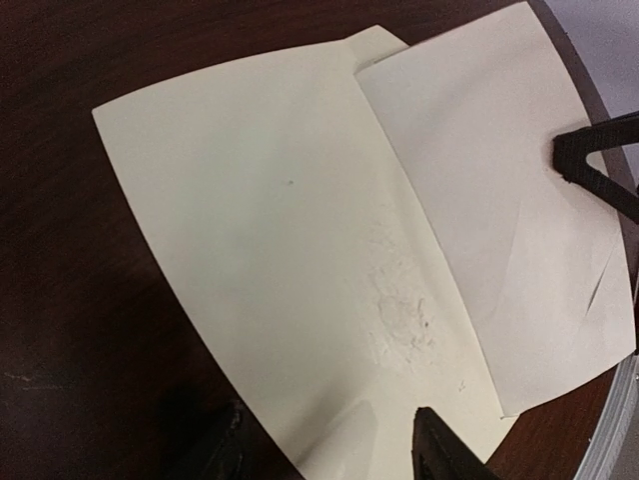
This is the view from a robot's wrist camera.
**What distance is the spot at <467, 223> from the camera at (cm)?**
13.6 cm

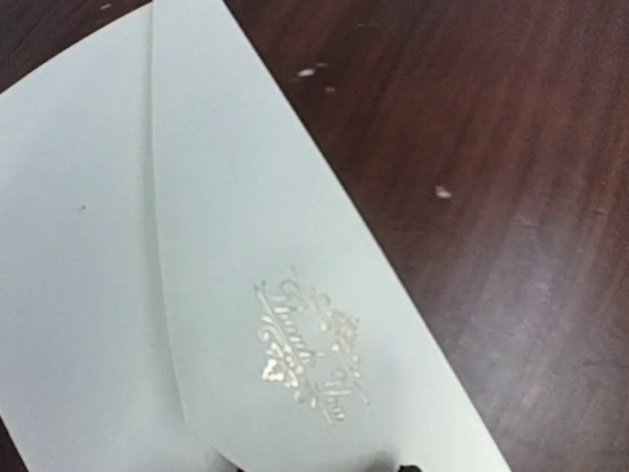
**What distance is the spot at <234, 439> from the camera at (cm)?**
9.6 cm

